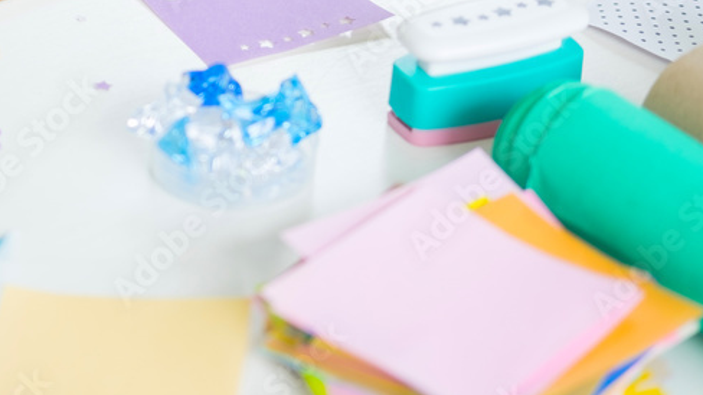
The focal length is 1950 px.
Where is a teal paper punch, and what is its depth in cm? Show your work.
Location: (481, 64)
Endpoints: (386, 120), (582, 6)
Size in pixels = √((582 - 386)² + (120 - 6)²) = 227 px
True size ≈ 7.5 cm
Depth = focal length · true size / size in pixels = 1950 · 7.5 / 227 = 64.4 cm
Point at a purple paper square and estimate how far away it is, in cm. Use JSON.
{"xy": [251, 2], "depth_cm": 72.3}
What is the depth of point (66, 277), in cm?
61.0
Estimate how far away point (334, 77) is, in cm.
68.8
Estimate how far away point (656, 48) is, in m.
0.691
